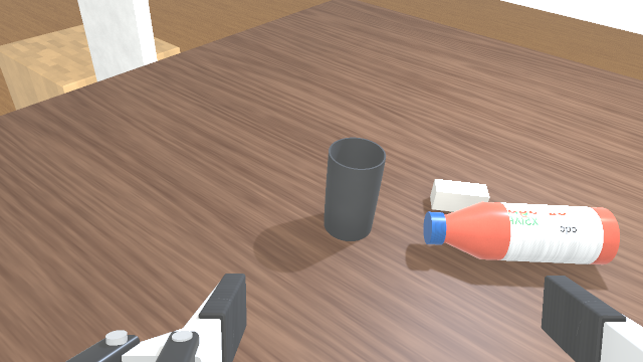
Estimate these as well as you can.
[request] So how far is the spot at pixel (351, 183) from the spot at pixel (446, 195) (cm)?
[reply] 12.9
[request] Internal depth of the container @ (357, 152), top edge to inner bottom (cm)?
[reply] 8.4
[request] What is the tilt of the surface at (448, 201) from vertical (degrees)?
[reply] 0
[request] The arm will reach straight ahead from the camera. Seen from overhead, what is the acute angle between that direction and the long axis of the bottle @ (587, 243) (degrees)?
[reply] 87
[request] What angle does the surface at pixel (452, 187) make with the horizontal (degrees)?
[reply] 1
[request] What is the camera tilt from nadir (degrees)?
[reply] 53
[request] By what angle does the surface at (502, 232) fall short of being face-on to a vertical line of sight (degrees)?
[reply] 50
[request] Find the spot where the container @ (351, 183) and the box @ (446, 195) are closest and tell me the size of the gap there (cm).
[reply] 7.0
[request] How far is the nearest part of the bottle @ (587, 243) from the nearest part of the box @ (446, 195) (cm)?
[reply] 2.6
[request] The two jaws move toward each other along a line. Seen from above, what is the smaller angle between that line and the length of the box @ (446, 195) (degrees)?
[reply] 5
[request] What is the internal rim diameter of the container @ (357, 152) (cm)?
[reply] 4.9
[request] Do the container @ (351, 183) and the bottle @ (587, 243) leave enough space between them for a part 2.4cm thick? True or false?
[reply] true
